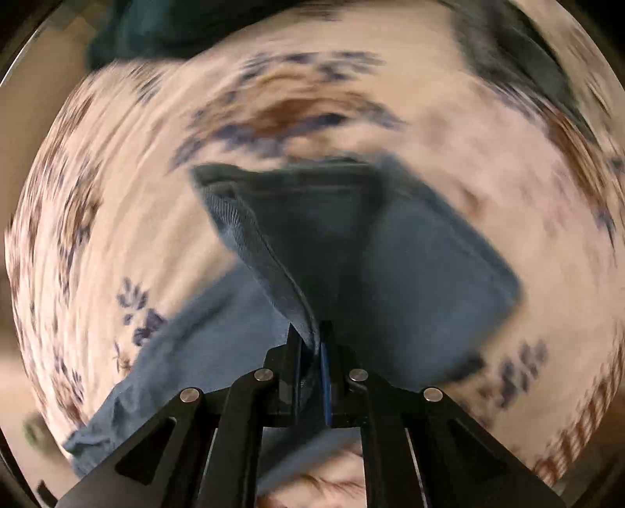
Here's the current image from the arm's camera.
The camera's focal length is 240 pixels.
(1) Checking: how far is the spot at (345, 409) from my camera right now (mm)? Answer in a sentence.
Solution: Seen from the camera, the spot at (345, 409) lies at a depth of 62 millimetres.
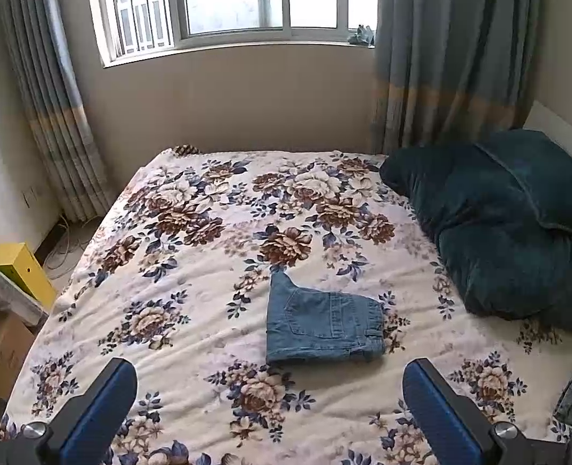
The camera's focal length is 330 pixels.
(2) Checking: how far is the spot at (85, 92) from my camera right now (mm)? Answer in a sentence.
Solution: Seen from the camera, the spot at (85, 92) lies at a depth of 1599 millimetres.
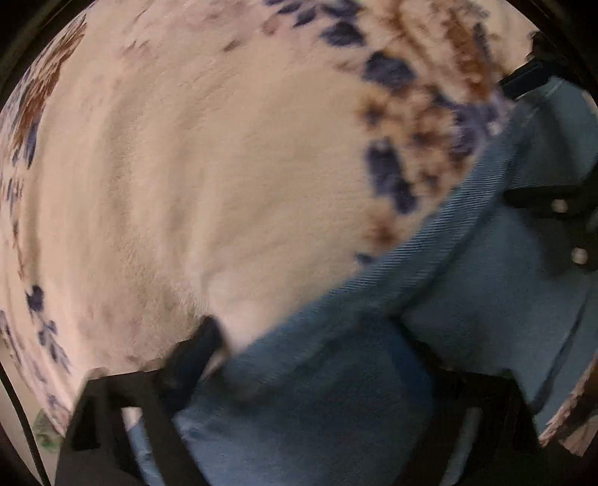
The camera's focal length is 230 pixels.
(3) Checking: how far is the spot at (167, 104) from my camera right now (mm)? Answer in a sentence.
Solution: Seen from the camera, the spot at (167, 104) lies at a depth of 125 millimetres.
